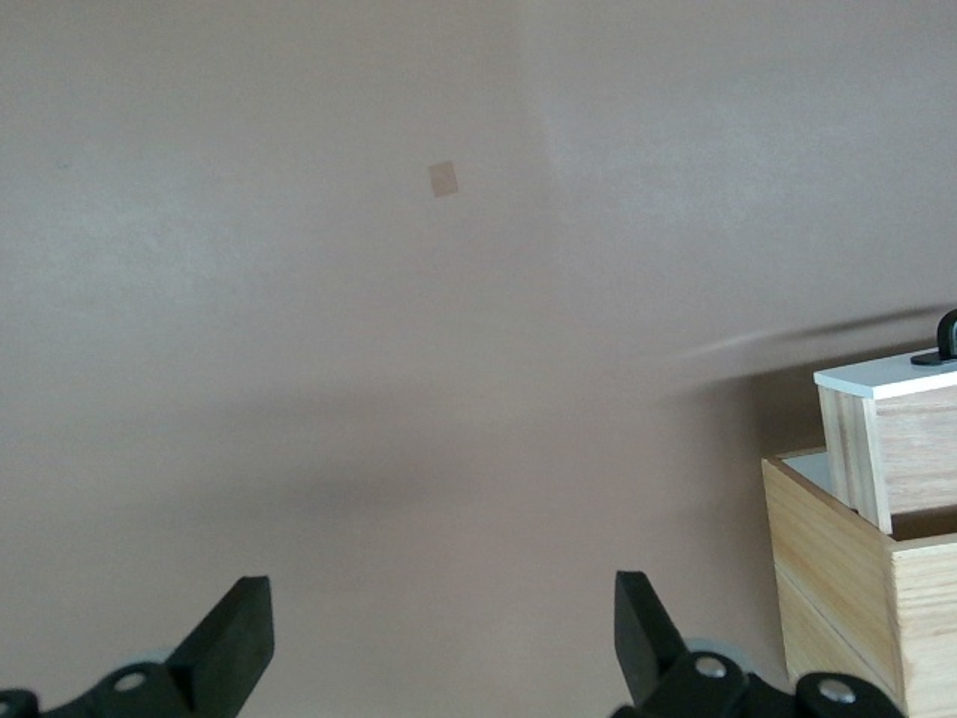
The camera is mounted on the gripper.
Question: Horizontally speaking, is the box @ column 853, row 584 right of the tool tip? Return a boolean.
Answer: true

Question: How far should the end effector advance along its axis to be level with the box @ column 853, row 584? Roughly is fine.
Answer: The fingertips would come level with the box @ column 853, row 584 after a forward move of 26 centimeters.

